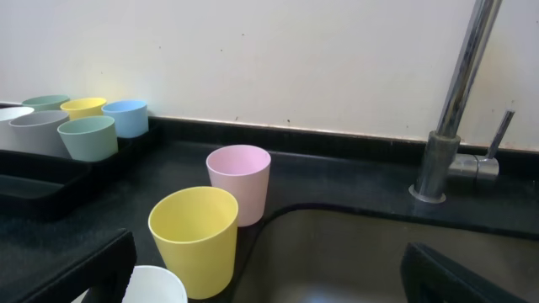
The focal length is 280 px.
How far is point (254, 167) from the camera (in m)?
0.357
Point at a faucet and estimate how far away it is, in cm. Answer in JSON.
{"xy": [444, 162], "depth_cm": 35.8}
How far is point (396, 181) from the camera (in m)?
0.430
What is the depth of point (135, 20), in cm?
48.7
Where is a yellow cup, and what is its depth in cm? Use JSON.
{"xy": [194, 217], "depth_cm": 27.8}
